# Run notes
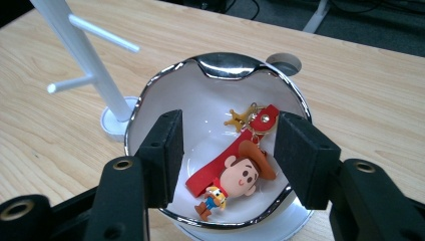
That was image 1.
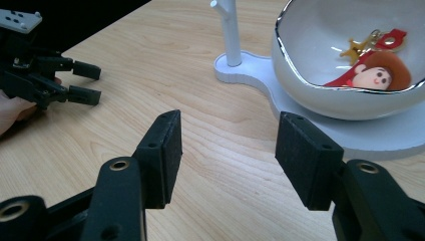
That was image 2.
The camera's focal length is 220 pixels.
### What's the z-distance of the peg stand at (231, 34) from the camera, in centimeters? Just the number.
26.6

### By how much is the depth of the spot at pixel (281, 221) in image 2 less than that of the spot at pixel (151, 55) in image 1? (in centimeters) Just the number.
17.6

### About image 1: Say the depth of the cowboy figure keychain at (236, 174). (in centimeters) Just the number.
17.2

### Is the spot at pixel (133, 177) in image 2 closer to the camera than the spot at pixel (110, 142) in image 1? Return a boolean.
true

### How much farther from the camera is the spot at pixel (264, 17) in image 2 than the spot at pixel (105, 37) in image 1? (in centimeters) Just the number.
23.1

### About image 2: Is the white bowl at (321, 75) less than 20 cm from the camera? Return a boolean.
false

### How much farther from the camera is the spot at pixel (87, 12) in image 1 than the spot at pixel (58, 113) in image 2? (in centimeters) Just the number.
11.5

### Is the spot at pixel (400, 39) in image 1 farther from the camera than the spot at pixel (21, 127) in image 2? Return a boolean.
true

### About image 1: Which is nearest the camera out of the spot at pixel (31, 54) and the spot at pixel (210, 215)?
spot at pixel (210, 215)

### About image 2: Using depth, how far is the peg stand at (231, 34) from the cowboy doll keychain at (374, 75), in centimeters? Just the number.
15.7

